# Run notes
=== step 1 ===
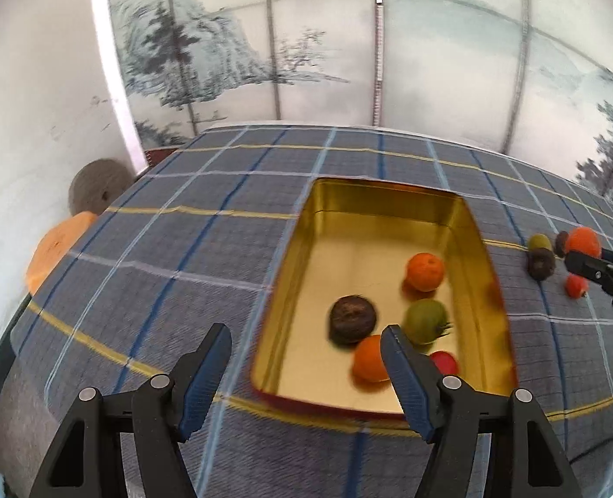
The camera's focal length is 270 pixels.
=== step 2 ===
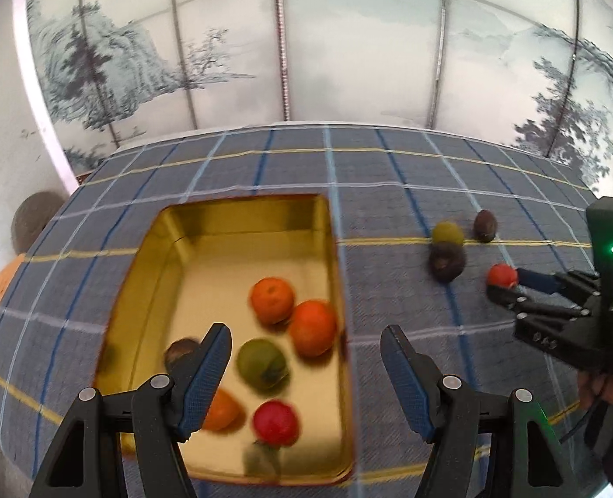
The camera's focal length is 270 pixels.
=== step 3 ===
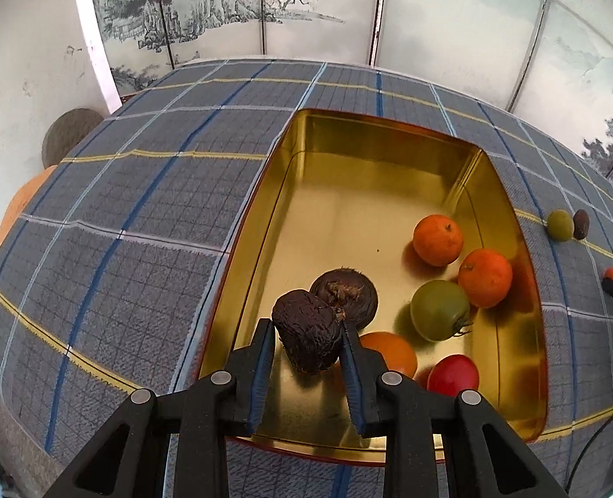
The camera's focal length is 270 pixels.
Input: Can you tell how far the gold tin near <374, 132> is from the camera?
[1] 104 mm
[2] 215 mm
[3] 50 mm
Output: [2] 215 mm
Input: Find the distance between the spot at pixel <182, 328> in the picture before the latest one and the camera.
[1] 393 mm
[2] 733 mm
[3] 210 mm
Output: [3] 210 mm
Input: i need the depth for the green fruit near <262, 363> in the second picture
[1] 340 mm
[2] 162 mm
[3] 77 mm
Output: [2] 162 mm
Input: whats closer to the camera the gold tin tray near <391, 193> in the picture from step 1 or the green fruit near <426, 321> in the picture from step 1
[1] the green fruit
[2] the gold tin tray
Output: [1] the green fruit
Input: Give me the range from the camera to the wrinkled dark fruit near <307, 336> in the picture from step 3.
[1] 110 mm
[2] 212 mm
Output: [1] 110 mm
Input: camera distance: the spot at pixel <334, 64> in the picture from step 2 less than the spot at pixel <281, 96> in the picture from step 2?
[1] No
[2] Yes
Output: [2] Yes
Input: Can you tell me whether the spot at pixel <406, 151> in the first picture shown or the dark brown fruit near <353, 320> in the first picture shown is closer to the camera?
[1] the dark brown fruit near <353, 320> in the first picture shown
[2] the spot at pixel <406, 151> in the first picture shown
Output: [1] the dark brown fruit near <353, 320> in the first picture shown
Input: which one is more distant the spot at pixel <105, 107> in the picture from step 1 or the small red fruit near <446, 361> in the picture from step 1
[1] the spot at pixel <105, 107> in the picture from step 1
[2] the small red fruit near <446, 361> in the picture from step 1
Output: [1] the spot at pixel <105, 107> in the picture from step 1
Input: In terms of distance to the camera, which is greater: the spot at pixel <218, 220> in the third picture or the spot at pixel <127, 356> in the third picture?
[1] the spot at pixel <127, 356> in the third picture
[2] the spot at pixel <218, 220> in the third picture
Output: [2] the spot at pixel <218, 220> in the third picture
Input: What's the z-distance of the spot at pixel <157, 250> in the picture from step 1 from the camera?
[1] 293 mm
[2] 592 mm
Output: [1] 293 mm
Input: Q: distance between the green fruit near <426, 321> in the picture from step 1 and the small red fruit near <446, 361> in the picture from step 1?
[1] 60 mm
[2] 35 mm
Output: [2] 35 mm
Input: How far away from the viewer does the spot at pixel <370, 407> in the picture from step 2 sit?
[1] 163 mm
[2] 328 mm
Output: [1] 163 mm
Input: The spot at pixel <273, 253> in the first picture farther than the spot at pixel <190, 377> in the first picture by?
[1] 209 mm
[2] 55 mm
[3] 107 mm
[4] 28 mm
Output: [1] 209 mm
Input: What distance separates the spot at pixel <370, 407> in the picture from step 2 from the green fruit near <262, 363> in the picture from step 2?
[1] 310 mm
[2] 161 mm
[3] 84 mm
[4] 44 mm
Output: [3] 84 mm
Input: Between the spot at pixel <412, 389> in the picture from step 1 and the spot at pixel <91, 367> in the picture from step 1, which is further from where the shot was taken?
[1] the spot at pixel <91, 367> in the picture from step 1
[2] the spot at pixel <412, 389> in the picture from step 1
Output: [1] the spot at pixel <91, 367> in the picture from step 1
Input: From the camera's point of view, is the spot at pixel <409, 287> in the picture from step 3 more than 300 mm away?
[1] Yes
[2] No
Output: [2] No
